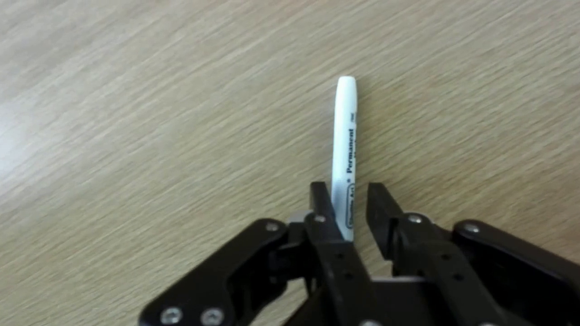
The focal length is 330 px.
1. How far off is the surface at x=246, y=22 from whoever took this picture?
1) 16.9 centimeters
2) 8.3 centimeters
1
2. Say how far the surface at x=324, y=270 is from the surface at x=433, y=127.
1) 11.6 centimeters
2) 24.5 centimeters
1
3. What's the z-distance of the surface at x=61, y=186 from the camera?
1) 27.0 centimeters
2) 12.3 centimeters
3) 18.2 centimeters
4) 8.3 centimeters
3
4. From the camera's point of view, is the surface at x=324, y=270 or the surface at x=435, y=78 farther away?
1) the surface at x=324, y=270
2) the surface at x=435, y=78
2
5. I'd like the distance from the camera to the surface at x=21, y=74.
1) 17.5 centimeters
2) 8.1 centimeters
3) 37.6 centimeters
1
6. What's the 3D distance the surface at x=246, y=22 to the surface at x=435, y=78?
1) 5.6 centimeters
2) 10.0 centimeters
2
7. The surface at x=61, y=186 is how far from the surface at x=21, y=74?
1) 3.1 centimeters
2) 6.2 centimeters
2
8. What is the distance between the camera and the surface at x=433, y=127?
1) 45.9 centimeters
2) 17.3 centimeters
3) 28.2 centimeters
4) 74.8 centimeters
2
